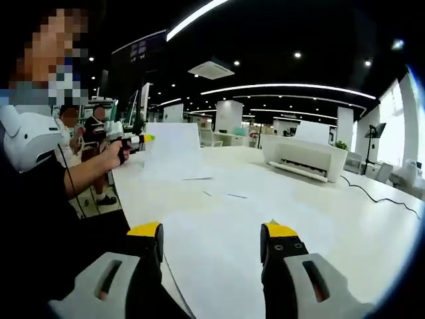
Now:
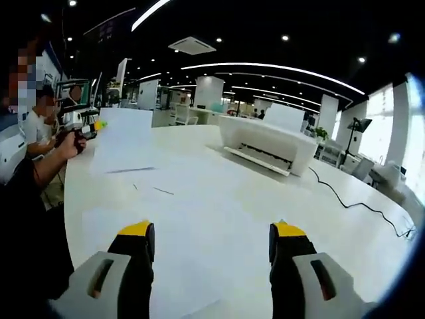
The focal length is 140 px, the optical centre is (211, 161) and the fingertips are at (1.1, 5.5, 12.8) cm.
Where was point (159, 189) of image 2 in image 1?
[231, 195]
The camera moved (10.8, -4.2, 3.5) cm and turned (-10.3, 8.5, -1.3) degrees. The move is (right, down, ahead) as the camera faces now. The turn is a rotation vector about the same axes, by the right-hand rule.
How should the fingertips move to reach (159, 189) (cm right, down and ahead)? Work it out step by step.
Match in image 1: (231, 195)
Lens distortion: too large to triangulate
Depth by eye ≈ 28.5 cm
Right of the camera ≈ -11.3 cm
Down from the camera ≈ 6.0 cm
From the fingertips = (right, down, depth) - fingertips = (-11.3, 6.0, 28.5) - (1.1, 5.5, 12.8) = (-12.4, 0.5, 15.7) cm
Is that point where the fingertips would close? no
